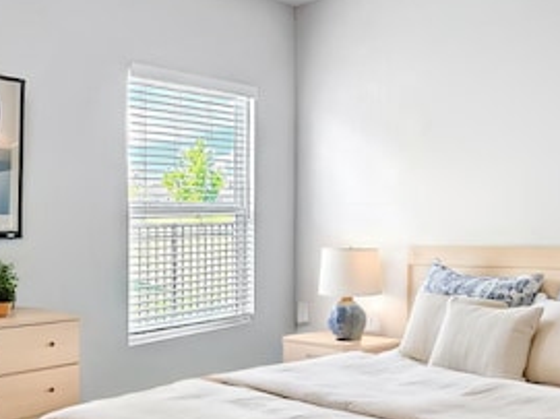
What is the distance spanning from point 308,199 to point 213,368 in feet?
4.22

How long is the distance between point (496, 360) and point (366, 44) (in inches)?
90.7

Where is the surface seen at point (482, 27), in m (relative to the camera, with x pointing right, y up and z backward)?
(1.11, 1.00, -3.77)

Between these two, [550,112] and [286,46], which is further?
[286,46]

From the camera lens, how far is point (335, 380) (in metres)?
2.74

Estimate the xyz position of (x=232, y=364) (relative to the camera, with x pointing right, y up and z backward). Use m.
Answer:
(-0.30, -0.99, -4.49)

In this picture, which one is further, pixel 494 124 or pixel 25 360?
pixel 494 124

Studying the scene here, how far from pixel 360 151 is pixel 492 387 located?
2191 mm

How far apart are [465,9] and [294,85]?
1.40m

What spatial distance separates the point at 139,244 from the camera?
13.1 feet

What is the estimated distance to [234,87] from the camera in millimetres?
4451

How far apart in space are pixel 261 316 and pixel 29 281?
162cm

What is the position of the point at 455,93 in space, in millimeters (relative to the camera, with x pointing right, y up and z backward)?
(996, 655, -3906)

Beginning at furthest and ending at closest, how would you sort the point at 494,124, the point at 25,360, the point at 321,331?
the point at 321,331
the point at 494,124
the point at 25,360

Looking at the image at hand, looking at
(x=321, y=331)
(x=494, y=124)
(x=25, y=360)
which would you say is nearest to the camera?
(x=25, y=360)

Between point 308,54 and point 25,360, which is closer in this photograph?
point 25,360

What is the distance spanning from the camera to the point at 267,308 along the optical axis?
184 inches

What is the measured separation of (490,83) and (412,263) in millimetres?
1100

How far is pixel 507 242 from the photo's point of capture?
3639 millimetres

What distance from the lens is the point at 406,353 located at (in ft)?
10.8

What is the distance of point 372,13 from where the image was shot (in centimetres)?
435

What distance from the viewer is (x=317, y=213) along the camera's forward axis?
4.70 m

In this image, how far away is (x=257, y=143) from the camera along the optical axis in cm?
461
